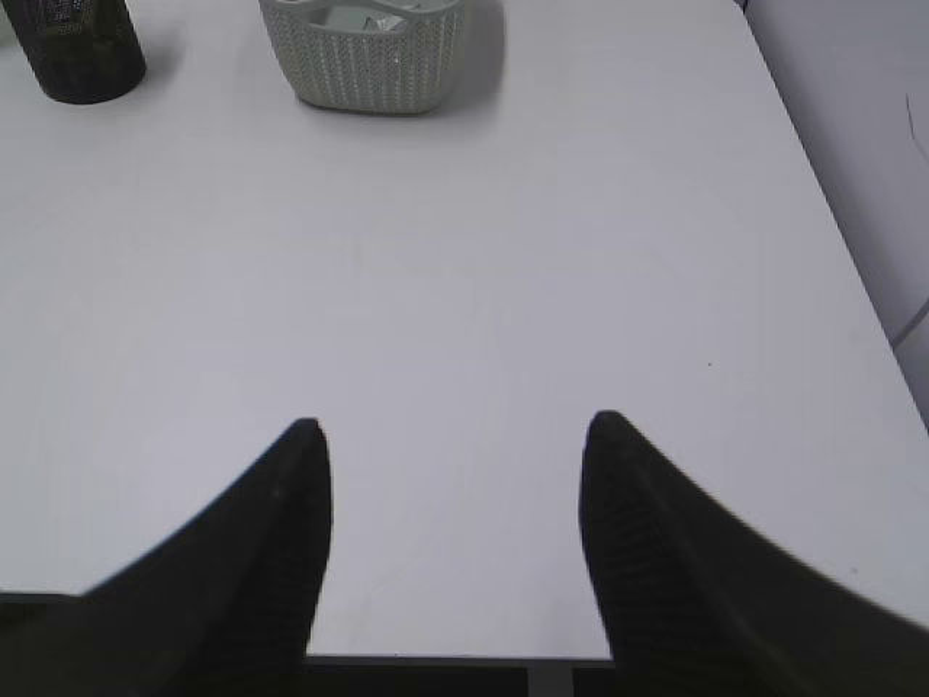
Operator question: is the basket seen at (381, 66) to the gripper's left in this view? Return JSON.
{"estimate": true}
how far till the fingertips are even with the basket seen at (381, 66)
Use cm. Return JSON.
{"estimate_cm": 42.1}
